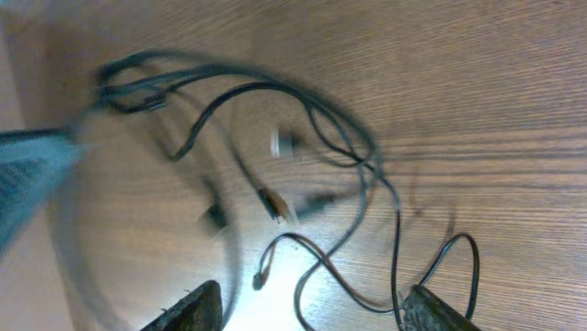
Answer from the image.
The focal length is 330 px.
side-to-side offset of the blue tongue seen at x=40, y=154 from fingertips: Left by 13.1 cm
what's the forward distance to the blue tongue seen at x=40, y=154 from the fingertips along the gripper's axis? 7.1 cm
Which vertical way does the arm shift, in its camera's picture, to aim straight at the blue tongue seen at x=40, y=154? Up
